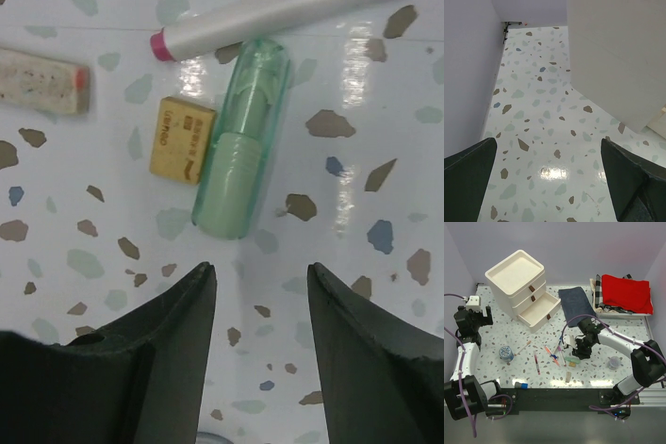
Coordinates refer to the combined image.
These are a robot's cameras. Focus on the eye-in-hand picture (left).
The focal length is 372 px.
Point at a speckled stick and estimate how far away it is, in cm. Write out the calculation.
Position in the image: (16, 76)
Opposite edges: (14, 104), (26, 53)
Apparent size = sqrt((26 - 14)^2 + (104 - 53)^2) = 52 px
Real size: about 2.1 cm
Distance from the camera = focal length * real size / apparent size = 372 * 2.1 / 52 = 15.0 cm
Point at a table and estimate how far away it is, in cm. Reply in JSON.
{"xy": [261, 274], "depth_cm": 19.2}
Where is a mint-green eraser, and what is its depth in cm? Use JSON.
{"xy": [242, 138], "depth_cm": 15.3}
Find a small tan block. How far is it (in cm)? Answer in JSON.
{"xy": [182, 139], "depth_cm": 15.4}
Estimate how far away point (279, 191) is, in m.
0.173
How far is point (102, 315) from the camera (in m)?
0.211
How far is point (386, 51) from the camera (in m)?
0.146
